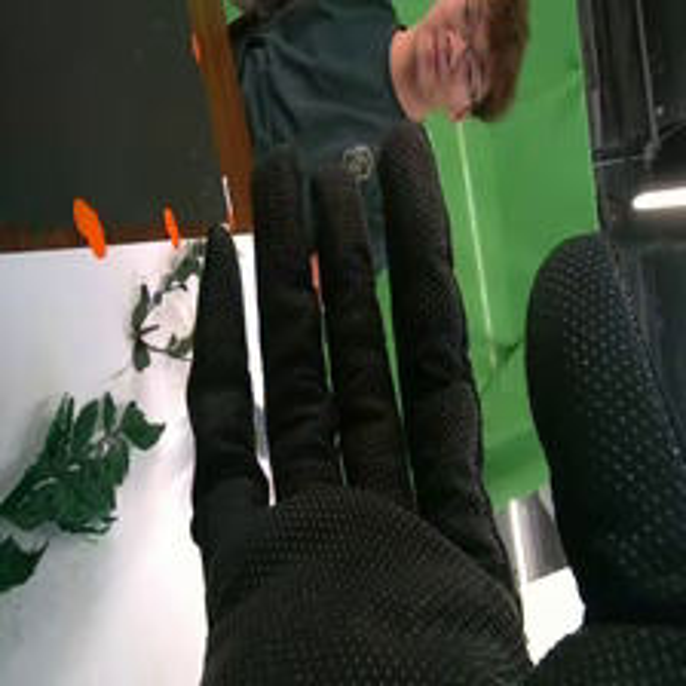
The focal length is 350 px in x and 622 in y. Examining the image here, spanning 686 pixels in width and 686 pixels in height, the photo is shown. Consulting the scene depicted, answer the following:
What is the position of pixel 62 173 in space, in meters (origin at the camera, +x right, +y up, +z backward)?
(-0.159, 0.053, -0.193)

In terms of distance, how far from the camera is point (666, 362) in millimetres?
2187

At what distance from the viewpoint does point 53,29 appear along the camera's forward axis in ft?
0.670

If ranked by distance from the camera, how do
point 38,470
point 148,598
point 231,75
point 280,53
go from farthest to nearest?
point 280,53, point 231,75, point 148,598, point 38,470

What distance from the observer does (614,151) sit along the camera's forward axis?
2281mm

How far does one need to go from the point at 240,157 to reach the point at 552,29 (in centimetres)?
137.4

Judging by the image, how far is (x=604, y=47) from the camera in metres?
2.286

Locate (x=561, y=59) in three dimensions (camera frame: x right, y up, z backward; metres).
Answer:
(0.831, 0.609, -1.321)

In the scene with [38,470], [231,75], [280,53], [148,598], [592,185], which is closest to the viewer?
[38,470]

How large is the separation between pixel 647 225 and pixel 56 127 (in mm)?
2836

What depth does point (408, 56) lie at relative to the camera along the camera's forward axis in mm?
839

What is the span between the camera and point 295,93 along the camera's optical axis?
84.7 cm

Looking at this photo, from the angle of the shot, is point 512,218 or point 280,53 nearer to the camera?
point 280,53

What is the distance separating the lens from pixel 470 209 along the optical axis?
137.8 cm

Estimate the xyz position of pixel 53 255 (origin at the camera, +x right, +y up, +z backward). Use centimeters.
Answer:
(-15.2, 2.5, -17.8)

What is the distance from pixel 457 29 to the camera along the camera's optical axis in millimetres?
778

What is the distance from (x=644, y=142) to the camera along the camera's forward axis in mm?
2099

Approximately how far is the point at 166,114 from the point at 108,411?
177mm

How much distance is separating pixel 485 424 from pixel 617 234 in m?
1.696

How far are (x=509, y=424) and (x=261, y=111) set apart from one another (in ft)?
3.788

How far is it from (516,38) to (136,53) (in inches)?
29.91

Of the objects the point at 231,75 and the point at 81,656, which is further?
the point at 231,75
